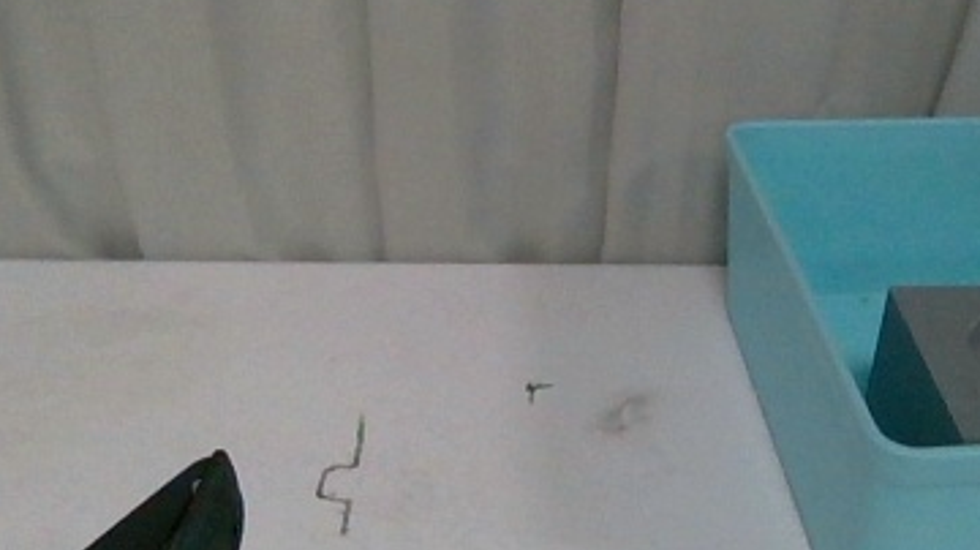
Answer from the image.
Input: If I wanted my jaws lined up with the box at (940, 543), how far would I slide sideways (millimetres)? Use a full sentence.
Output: In the left-right direction, the box at (940, 543) is displaced from the claw by 116 millimeters right.
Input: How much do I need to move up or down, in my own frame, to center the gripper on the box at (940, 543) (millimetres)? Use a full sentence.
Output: Relative to where the jaws point in the wrist view, the box at (940, 543) is 196 millimeters down.
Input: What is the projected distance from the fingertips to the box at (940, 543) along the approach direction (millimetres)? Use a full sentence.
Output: The remaining forward travel before the fingers are even with the box at (940, 543) is 182 millimeters.
